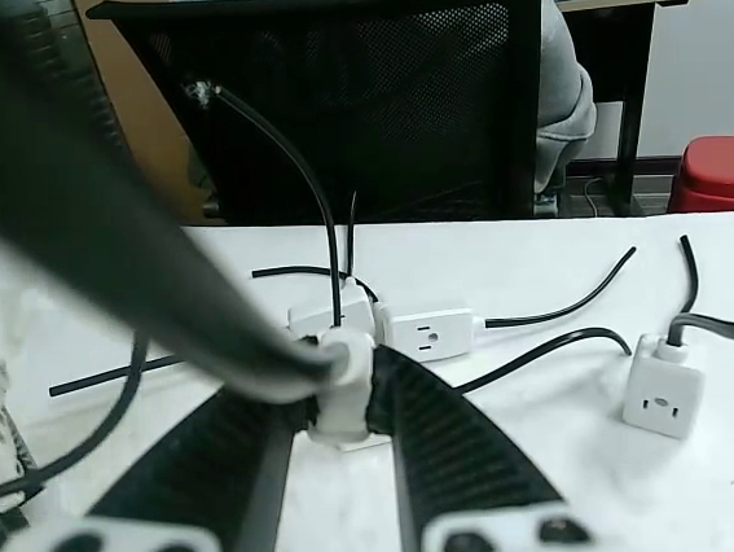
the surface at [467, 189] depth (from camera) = 69 cm
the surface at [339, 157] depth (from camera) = 68 cm
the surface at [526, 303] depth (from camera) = 37 cm
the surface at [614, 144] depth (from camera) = 164 cm
